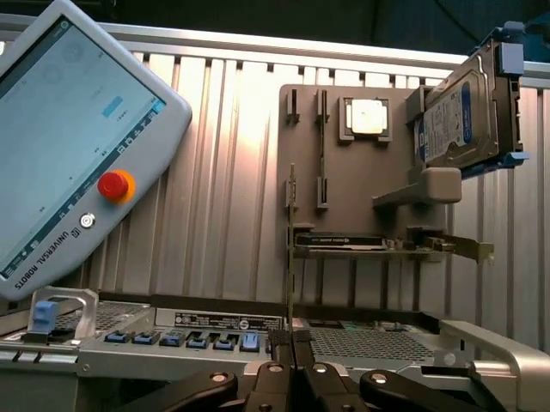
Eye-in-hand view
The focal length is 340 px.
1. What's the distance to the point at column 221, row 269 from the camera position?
About 40.1 centimeters from the camera.
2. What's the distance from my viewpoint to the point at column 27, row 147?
I'd say 38.3 centimeters.
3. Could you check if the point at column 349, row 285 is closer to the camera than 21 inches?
yep
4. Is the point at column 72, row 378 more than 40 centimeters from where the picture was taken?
nope
